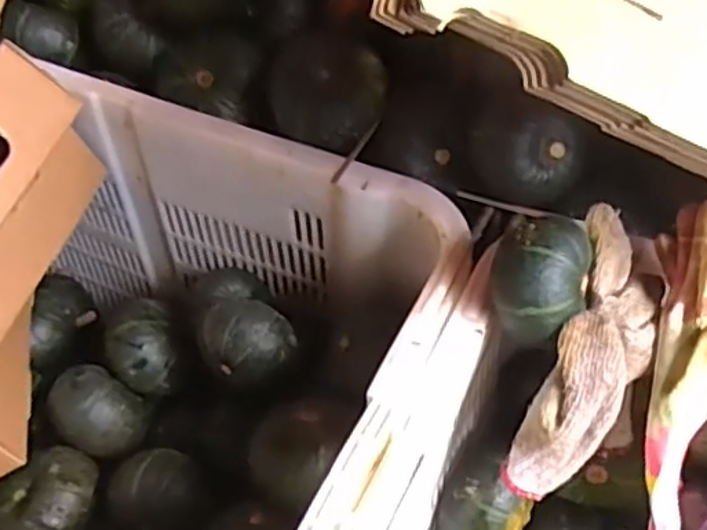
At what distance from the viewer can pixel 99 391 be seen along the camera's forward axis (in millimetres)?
665

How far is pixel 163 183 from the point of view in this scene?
70.3cm

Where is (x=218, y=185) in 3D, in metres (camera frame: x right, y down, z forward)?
(-0.115, -0.069, 0.668)

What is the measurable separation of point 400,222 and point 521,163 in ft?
0.328

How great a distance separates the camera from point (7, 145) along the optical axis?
54.2 centimetres

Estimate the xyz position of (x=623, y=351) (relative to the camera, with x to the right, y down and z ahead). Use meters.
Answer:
(0.161, 0.052, 0.455)

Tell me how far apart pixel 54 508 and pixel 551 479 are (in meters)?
0.395

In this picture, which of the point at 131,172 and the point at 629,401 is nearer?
the point at 629,401

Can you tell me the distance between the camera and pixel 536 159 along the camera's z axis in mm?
545

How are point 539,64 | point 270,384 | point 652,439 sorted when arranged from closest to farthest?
point 539,64, point 652,439, point 270,384

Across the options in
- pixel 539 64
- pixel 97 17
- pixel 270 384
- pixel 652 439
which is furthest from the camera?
pixel 97 17

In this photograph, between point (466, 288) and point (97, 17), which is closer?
point (466, 288)

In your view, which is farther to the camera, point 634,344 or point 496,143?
point 496,143

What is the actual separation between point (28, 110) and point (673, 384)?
46.4cm

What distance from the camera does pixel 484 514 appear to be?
0.540 metres

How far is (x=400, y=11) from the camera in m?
0.353

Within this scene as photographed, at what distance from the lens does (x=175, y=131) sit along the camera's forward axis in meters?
0.644

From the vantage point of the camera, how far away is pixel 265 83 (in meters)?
0.626

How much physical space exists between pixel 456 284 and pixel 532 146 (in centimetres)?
11.8

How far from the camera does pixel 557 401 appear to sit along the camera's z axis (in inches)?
18.30

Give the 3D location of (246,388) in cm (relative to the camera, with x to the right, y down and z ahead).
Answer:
(-8.5, 9.8, 62.2)

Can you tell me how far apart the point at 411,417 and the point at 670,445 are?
15.5 centimetres

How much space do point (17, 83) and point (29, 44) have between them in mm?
171
